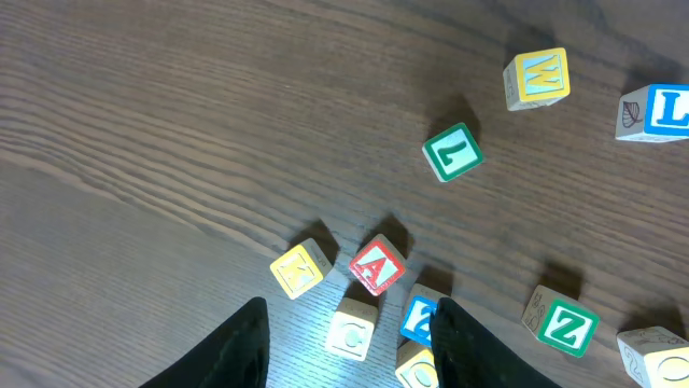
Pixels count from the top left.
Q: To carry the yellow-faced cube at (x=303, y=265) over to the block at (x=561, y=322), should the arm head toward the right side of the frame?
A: yes
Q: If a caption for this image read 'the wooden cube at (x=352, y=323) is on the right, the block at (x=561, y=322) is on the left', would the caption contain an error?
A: yes
